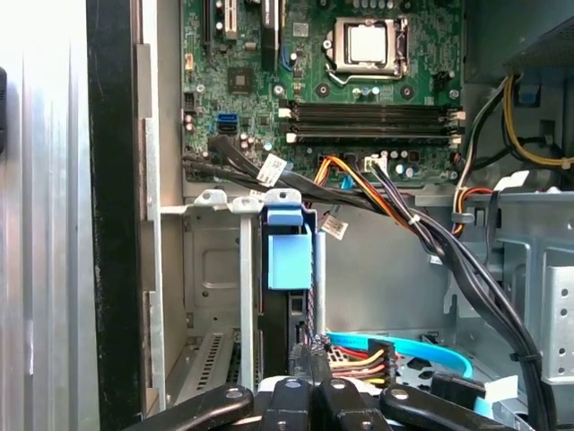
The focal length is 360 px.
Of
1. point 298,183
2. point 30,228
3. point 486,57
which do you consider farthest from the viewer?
point 30,228

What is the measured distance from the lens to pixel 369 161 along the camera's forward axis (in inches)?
11.46

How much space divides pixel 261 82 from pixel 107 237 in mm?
208

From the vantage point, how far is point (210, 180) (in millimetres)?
304

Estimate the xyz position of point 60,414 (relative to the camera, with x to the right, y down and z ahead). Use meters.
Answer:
(-0.212, 0.182, 0.329)

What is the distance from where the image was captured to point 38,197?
1.036 ft

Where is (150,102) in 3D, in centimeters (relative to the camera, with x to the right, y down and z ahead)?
(-6.0, -5.1, 15.4)

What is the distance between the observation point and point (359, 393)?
10.8 centimetres

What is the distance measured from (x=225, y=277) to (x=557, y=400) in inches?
9.89

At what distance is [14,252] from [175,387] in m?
0.212

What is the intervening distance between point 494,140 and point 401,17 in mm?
140

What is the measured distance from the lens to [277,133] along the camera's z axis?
30.7 cm

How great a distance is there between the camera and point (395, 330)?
1.129 feet

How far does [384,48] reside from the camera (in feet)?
0.998

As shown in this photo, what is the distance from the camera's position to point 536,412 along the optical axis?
0.203m

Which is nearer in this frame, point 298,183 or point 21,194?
point 298,183

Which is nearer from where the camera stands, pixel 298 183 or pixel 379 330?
pixel 298 183

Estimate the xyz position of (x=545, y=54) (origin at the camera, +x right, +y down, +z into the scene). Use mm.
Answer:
(193, -123, 261)

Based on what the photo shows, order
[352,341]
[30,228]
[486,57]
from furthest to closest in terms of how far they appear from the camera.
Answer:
[30,228] > [486,57] > [352,341]

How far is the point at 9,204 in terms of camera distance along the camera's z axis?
0.313m

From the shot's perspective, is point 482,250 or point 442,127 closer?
point 482,250

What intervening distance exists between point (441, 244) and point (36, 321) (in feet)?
1.178

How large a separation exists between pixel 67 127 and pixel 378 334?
0.345m
